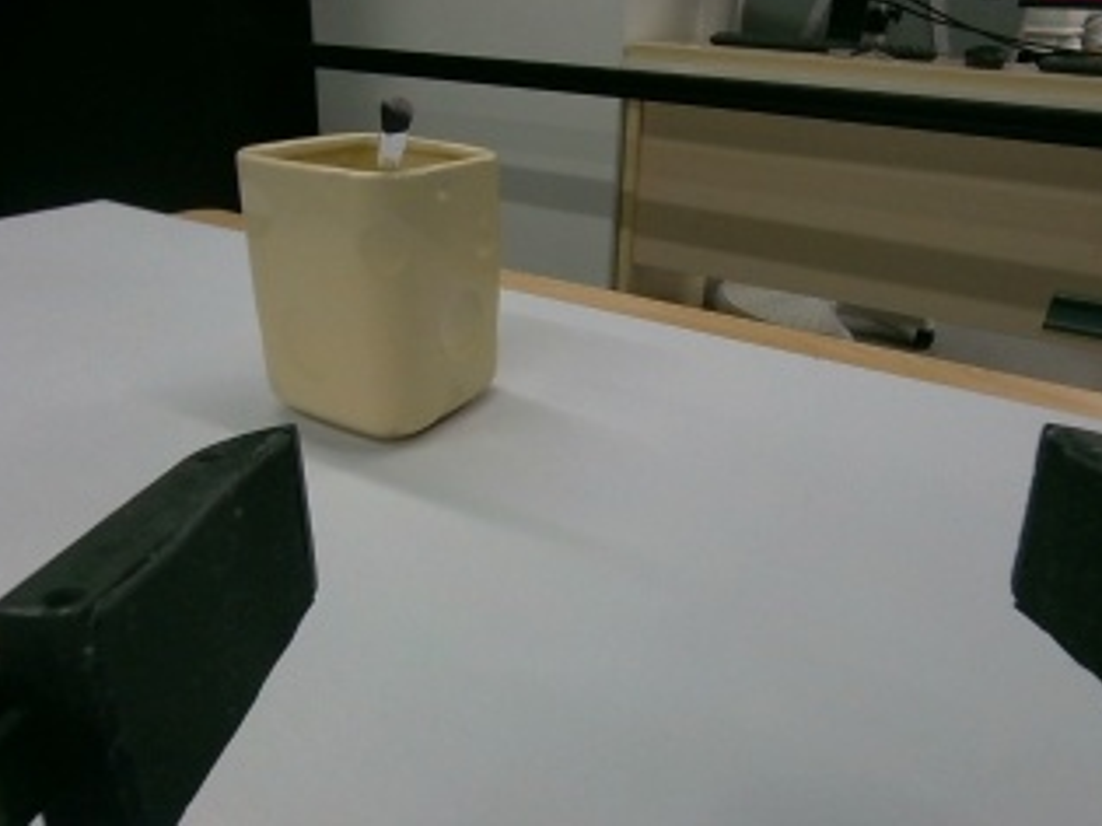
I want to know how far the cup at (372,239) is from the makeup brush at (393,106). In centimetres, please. 4.7
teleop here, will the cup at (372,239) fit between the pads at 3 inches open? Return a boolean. False
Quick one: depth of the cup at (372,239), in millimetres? 269
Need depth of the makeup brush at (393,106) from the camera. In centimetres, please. 24.7
